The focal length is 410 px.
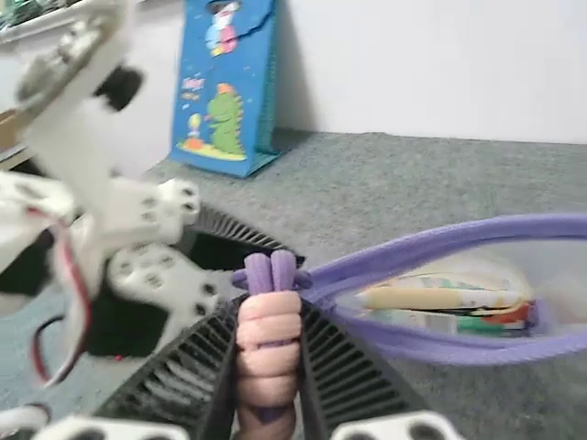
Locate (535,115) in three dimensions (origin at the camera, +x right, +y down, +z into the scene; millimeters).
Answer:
(256, -115, 458)

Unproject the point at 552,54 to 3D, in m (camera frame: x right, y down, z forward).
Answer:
(0.250, -0.166, 0.414)

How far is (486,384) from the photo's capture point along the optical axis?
27.3 cm

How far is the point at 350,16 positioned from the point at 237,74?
17.5 cm

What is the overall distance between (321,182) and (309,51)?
7.65 inches

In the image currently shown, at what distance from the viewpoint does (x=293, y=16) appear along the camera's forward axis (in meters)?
0.560

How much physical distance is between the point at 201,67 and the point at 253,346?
0.605 metres

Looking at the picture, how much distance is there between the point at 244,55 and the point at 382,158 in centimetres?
24.0

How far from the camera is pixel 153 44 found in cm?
76.3

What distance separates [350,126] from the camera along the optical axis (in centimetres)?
61.4

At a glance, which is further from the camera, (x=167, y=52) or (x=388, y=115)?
(x=167, y=52)

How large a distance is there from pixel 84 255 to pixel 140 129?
932 mm

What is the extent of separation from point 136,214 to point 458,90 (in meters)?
0.449

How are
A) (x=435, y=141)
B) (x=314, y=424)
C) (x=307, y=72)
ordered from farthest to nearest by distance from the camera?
1. (x=307, y=72)
2. (x=435, y=141)
3. (x=314, y=424)

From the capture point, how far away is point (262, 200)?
0.537m

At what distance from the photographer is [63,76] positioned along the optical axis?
0.313ft

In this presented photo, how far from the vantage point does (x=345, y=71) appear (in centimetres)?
56.5

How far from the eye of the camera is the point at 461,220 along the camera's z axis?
40.2 cm

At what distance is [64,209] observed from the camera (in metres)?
0.146

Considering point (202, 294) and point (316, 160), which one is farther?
point (316, 160)

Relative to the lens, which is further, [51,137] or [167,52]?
[167,52]

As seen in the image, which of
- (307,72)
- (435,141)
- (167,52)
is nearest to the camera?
(435,141)

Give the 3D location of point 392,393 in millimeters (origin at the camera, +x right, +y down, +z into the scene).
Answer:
(18, 35, 85)
